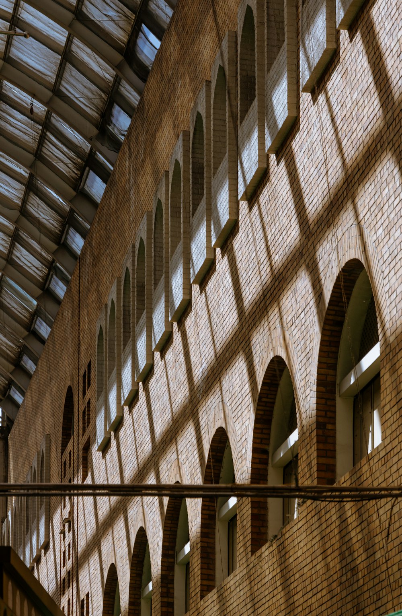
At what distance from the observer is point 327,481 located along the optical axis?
12.8m

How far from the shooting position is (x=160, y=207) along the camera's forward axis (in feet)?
72.5

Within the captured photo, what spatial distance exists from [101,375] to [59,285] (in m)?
11.0

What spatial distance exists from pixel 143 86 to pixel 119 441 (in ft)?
26.5

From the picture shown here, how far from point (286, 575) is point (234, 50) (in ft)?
26.4

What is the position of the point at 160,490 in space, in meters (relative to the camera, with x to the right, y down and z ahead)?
(-0.36, 1.64, 10.18)

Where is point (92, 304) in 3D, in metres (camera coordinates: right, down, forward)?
(-2.88, -0.09, 30.06)

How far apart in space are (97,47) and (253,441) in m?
14.2

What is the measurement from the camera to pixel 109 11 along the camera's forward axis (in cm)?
2608

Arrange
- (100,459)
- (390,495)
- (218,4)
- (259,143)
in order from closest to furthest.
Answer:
1. (390,495)
2. (259,143)
3. (218,4)
4. (100,459)

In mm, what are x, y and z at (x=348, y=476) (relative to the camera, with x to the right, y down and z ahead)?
(1551, 1777, 11898)

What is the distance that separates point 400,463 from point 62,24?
18833 millimetres

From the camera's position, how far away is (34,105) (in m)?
31.7

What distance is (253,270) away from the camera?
15797 mm

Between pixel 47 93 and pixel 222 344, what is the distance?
15.0 meters

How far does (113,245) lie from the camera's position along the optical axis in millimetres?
27453

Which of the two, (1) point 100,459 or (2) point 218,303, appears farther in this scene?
(1) point 100,459

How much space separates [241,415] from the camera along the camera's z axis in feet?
52.7

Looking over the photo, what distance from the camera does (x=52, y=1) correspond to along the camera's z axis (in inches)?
1078

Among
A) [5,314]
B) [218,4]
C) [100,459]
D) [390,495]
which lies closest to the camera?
[390,495]

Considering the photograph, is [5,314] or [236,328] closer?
[236,328]

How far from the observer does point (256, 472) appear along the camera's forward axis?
15.4m

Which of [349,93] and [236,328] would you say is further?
[236,328]
